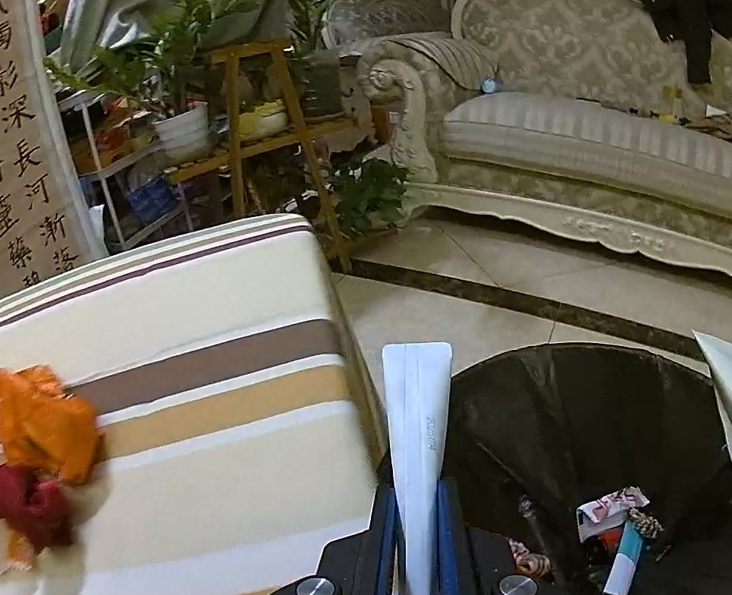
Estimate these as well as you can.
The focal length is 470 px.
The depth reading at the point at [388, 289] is 1420 millimeters.
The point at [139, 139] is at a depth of 1273 millimeters.
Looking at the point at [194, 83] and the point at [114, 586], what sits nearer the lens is the point at [114, 586].
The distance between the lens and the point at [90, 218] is 995 millimeters.
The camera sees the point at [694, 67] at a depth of 1342 millimeters.
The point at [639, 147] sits 1170 millimeters from the camera.
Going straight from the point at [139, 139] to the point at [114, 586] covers 1432 millimeters.
